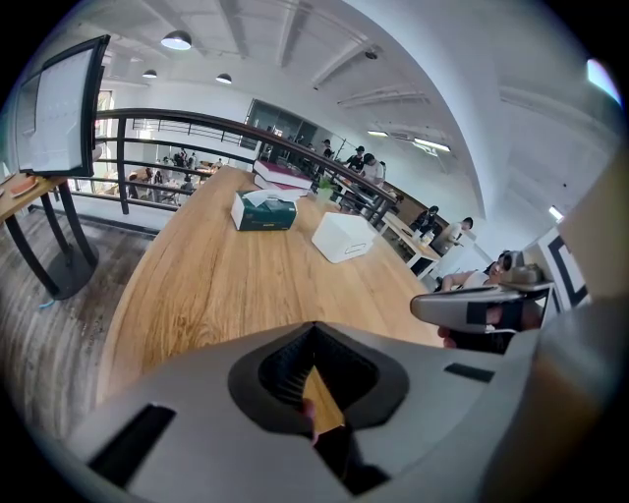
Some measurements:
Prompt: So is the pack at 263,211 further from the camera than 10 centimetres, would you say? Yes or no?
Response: yes

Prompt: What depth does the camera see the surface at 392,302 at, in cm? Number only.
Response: 42.2

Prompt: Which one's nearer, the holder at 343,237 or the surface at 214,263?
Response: surface at 214,263

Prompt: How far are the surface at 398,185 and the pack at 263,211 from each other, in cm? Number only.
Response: 591.3

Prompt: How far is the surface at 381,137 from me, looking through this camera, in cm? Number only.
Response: 494.7

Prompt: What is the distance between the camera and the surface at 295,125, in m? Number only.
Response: 4.740

